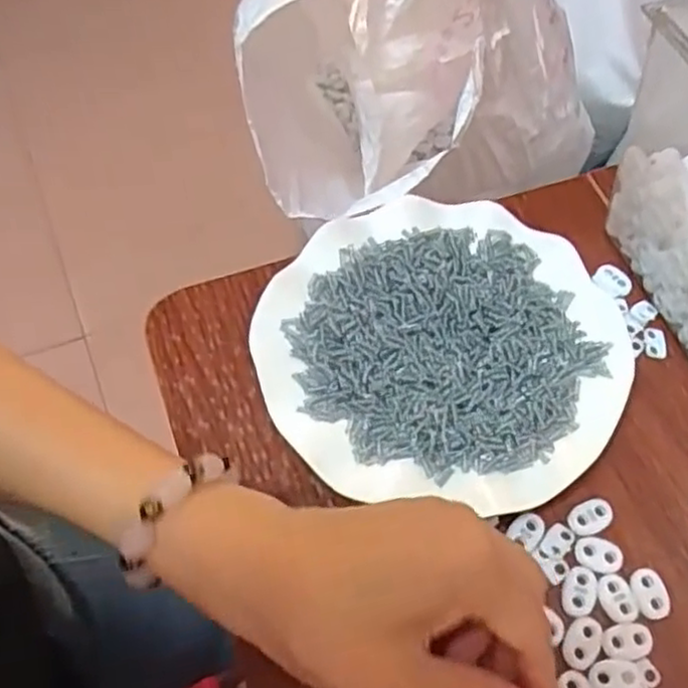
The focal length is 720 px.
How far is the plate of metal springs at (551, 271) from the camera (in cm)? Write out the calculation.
Edges: (250, 354), (634, 354)
Real size ~ 20.1 cm
Apparent size = 634 - 250 = 384 px
Distance = focal length * real size / apparent size = 720 * 20.1 / 384 = 37.7 cm
